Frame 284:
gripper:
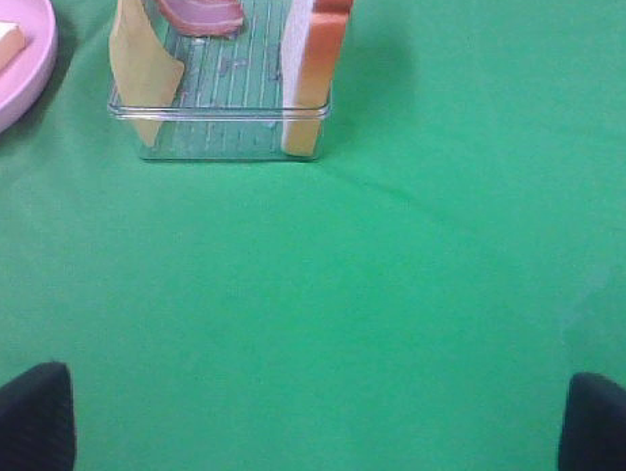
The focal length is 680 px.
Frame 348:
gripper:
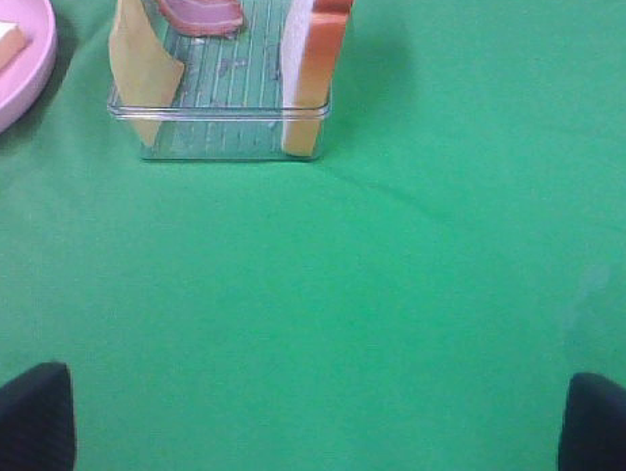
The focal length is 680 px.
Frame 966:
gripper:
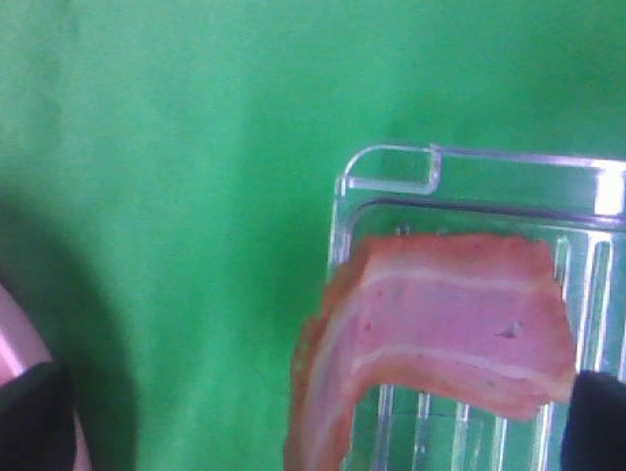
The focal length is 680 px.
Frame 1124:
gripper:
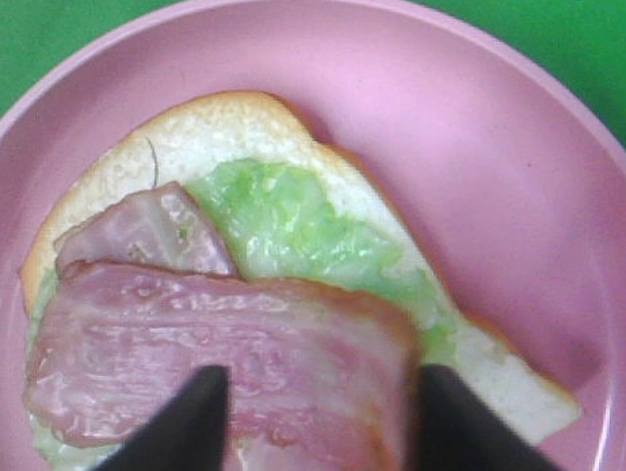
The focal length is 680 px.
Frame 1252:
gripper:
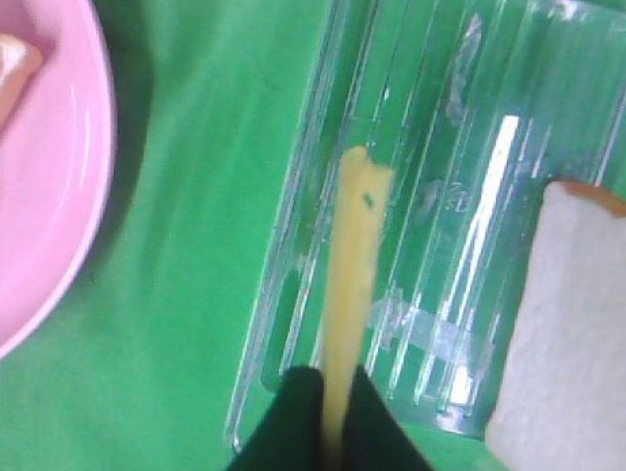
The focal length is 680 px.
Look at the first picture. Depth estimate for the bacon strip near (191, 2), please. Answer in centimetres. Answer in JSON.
{"result_cm": 51.5}
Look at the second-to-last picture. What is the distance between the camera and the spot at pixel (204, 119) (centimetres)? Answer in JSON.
{"result_cm": 18.0}
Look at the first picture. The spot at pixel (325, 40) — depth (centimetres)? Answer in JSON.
{"result_cm": 36.2}
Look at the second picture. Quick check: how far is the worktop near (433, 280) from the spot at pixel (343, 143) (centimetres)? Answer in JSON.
{"result_cm": 11.5}
